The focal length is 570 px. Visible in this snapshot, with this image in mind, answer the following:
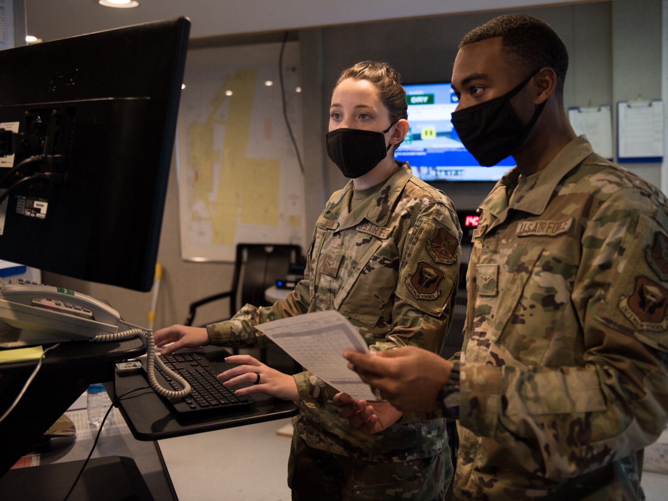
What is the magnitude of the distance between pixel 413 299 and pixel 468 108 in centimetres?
41

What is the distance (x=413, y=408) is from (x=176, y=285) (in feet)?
12.7

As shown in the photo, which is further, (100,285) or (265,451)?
(100,285)

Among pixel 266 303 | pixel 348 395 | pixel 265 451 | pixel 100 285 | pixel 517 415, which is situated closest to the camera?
pixel 517 415

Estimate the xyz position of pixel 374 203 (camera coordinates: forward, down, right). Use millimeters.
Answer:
(1384, -115, 97)

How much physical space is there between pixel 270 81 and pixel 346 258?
2975mm

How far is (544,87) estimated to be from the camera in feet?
3.26

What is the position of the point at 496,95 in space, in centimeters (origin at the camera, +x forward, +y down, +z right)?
(100, -27, 28)

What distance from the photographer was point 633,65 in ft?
10.4

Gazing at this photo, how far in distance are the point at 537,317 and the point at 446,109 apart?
283cm

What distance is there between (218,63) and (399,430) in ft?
11.6

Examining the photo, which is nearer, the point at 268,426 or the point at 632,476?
the point at 632,476

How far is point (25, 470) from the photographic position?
1132 millimetres

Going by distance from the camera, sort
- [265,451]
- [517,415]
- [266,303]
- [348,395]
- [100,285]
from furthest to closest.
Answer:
[100,285] > [266,303] > [265,451] > [348,395] > [517,415]

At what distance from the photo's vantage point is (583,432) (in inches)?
30.0

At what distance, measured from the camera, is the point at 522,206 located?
975 mm

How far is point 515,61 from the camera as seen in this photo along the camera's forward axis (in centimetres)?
98

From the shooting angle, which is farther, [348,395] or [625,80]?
[625,80]

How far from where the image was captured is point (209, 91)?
422cm

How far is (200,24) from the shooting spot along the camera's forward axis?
3.36m

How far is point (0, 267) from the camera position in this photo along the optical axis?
1.95 m

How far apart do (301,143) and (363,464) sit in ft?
9.92

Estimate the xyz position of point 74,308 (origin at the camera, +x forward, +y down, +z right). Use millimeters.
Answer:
(944, 97, -435)
